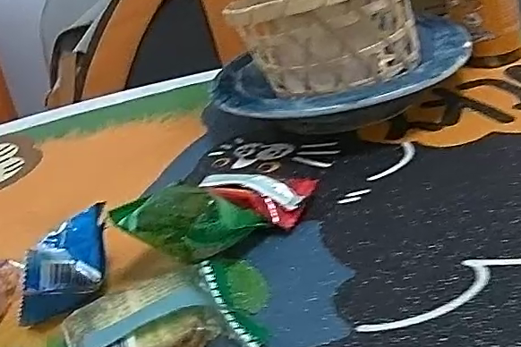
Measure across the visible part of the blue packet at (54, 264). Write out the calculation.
True size ≈ 3.8 cm
Opposite edges: (24, 264), (105, 264)
Size in pixels = 105 − 24 = 81 px
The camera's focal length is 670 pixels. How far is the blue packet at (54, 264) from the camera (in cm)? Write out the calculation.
Depth = focal length × true size / size in pixels = 670 × 3.8 / 81 = 31.4 cm
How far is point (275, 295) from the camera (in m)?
0.277
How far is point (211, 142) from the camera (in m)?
0.424
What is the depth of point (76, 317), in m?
0.276
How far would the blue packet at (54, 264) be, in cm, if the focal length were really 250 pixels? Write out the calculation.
Depth = focal length × true size / size in pixels = 250 × 3.8 / 81 = 11.7 cm
